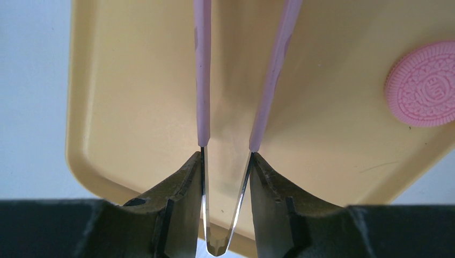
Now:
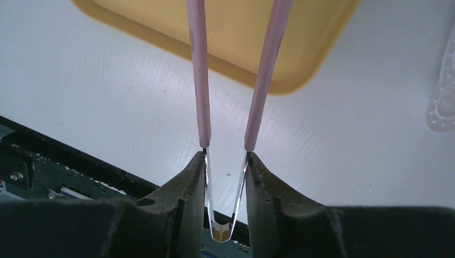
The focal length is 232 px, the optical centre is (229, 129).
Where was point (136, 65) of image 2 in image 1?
hidden
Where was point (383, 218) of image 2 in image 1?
on the gripper
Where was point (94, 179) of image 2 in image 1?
out of view
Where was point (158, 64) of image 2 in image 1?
hidden
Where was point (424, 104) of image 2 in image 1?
out of view
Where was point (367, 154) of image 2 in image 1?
out of view
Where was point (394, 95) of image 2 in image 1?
out of view
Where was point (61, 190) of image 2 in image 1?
out of view
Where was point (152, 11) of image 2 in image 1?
hidden
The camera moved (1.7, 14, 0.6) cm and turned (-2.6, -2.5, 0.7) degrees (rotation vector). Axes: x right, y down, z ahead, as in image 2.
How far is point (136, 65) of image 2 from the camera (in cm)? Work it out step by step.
In image 1: hidden, so can't triangulate
Depth by eye ≈ 22.1 cm
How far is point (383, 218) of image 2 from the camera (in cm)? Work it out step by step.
In image 1: it moves with the camera, so can't triangulate
Depth by eye ≈ 3.3 cm
